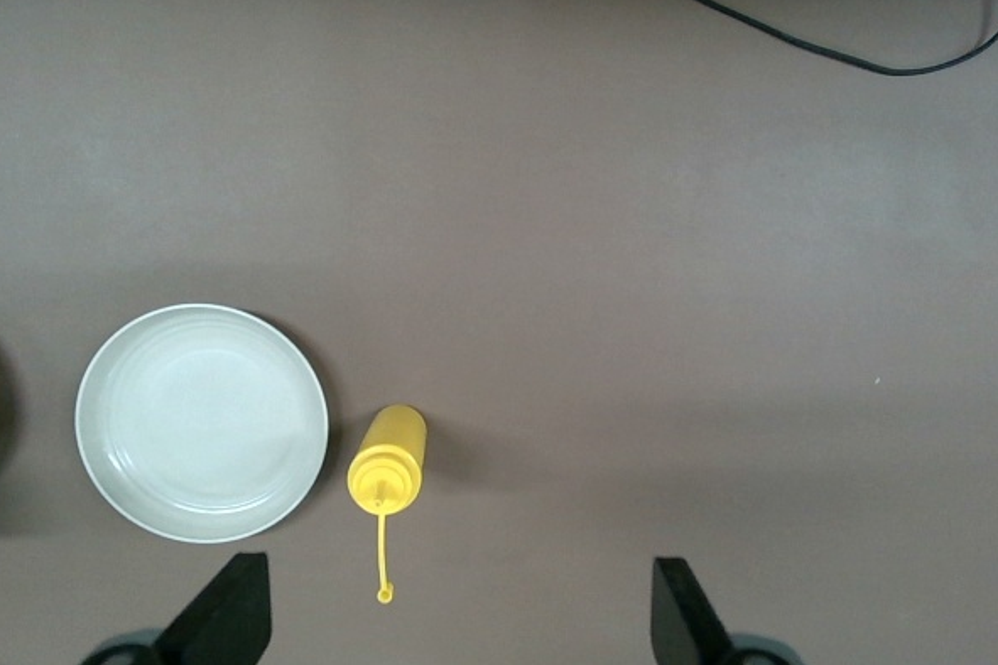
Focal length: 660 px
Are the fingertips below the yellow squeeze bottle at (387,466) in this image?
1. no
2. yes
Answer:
2
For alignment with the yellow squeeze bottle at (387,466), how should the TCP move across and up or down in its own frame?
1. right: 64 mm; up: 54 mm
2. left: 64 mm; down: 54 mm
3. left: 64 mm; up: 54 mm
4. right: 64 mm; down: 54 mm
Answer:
2
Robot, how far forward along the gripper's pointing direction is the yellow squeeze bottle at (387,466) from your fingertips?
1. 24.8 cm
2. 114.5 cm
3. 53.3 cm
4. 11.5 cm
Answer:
1
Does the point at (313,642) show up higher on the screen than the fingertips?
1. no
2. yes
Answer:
1
